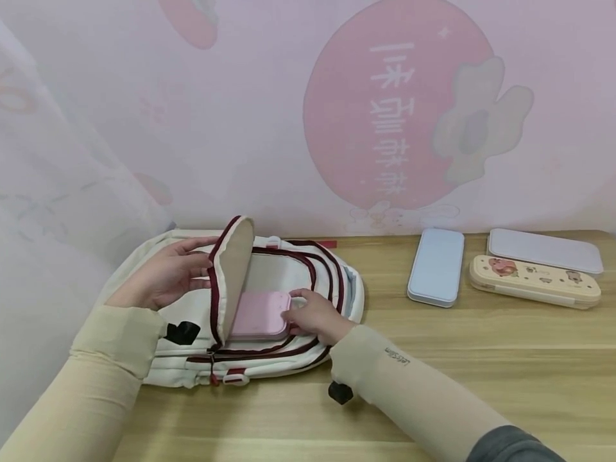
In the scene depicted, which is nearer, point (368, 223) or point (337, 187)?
point (337, 187)

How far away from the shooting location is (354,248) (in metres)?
0.706

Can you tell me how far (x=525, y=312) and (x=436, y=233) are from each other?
235mm

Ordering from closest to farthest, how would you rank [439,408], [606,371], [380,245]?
[439,408] < [606,371] < [380,245]

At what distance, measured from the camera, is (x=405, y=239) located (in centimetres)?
71.0

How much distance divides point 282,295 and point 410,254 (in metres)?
0.299

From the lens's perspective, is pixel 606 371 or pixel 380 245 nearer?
pixel 606 371

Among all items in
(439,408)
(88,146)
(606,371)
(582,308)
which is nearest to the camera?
(439,408)

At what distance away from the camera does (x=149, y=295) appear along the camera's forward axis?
39.8cm

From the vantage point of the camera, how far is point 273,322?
1.730ft

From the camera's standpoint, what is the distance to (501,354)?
0.462m

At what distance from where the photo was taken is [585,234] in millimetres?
617

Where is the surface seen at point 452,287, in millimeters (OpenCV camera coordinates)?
(265, 115, 543)

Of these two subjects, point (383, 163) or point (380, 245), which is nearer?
point (383, 163)

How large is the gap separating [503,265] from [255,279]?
482 mm

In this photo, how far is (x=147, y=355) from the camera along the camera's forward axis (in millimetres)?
368

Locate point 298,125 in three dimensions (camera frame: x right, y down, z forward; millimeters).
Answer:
(-14, -184, 493)

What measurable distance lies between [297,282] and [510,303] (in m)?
0.399

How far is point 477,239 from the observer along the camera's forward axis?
65.7 cm

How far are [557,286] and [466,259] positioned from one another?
16.9 cm

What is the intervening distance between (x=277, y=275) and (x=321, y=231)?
158 millimetres

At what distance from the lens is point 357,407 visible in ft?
1.490

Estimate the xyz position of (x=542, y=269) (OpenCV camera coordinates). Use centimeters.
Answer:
(43.8, 8.1, 53.2)
